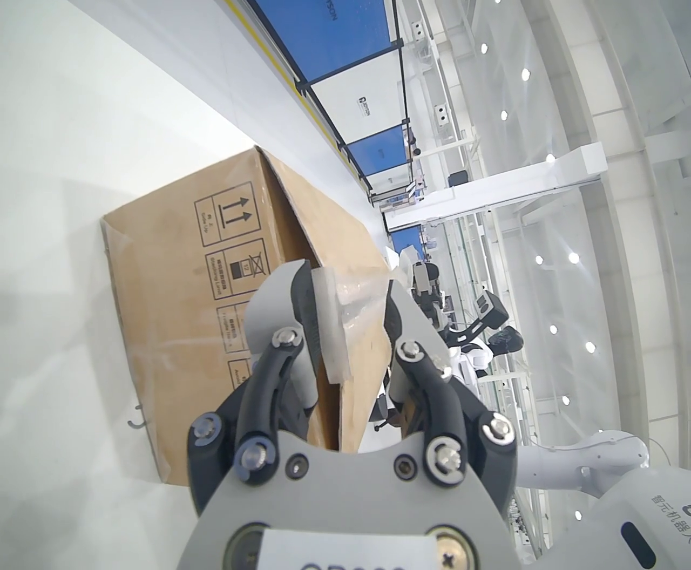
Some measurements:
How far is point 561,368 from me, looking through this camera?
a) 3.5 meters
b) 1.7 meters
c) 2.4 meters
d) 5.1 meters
d
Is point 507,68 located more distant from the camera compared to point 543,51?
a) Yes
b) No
a
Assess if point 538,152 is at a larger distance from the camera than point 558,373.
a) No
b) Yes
a
